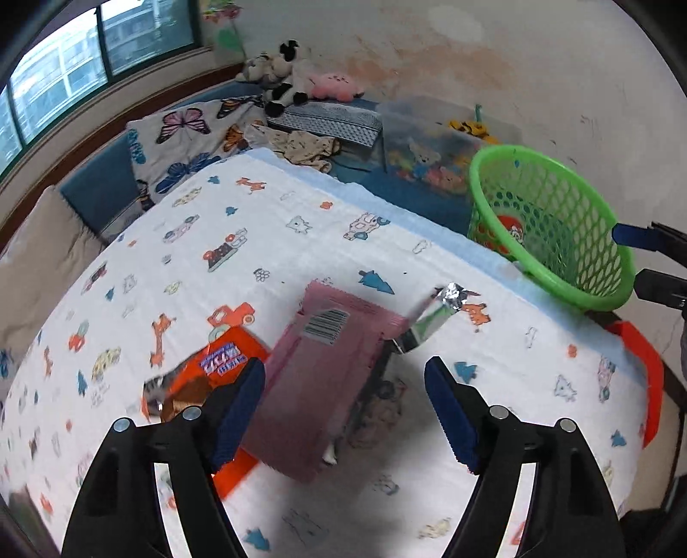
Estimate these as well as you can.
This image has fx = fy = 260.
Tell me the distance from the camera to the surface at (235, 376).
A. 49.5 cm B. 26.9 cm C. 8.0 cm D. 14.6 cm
D
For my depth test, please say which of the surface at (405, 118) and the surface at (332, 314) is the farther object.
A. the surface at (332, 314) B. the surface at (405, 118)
B
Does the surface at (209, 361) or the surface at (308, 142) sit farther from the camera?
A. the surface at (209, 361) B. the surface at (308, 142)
B
